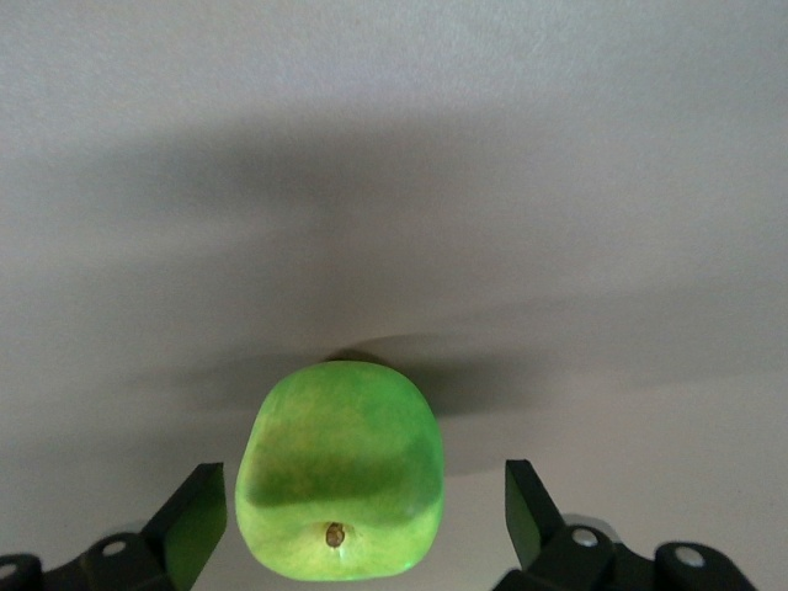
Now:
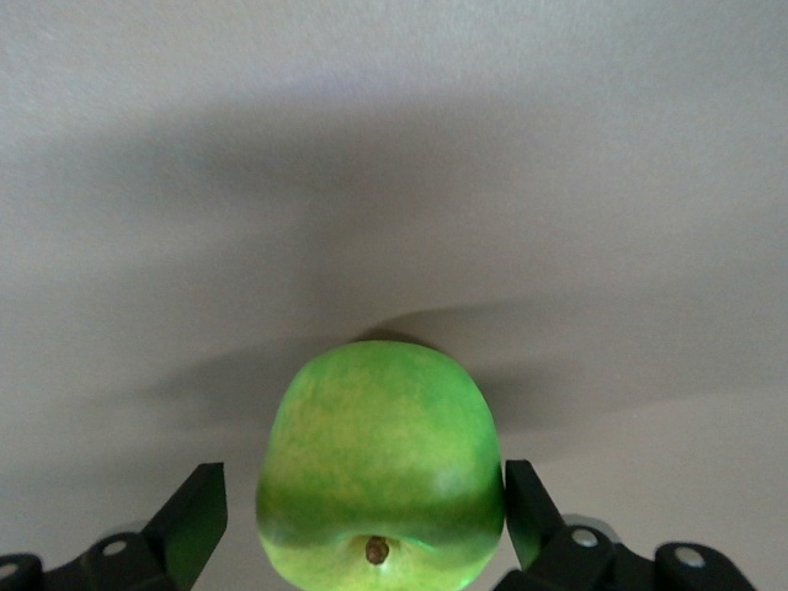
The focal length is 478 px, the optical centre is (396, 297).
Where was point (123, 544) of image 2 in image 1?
on the gripper
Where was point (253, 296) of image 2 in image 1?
[242, 299]
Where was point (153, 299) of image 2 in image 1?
[154, 299]
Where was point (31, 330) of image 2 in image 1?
[43, 322]
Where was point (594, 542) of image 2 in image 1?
on the gripper
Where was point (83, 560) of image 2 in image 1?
on the gripper
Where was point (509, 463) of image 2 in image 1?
on the gripper
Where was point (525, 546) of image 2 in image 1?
on the gripper
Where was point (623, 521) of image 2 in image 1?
hidden
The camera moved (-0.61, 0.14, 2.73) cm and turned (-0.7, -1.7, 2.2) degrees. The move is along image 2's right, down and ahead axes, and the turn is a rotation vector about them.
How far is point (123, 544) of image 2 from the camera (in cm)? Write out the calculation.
In image 1: it moves with the camera, so can't triangulate
Depth ≈ 10.4 cm
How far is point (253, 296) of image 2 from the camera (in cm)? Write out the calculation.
In image 1: (242, 299)
Lens distortion: small
Corrected for the turn = (242, 299) rotated by (0.7, 1.7, -2.2) degrees = (258, 299)
Parallax in x = 258 - 253 = 5 px, too small to triangulate
Depth ≈ 16.8 cm
